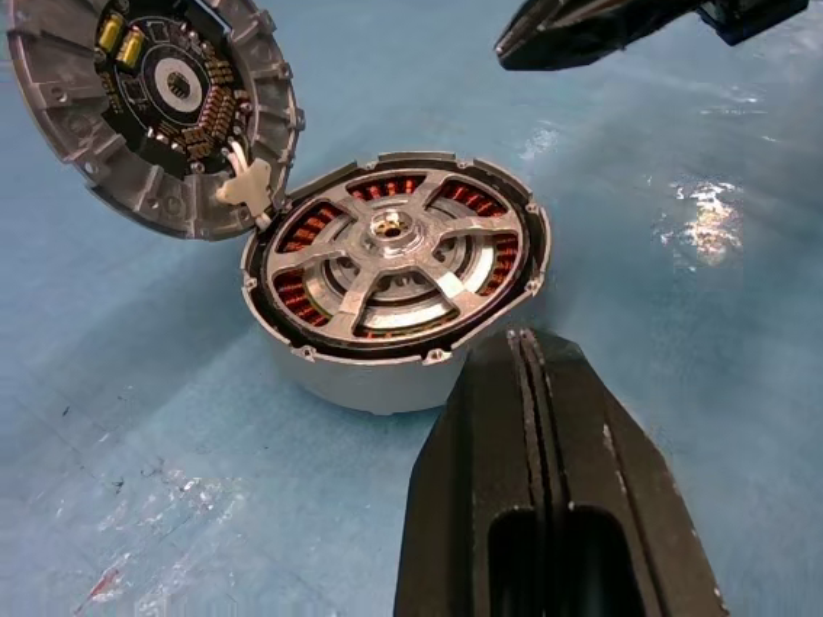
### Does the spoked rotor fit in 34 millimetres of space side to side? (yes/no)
no

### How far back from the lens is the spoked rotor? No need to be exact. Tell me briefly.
The spoked rotor sits 163 millimetres from the camera.

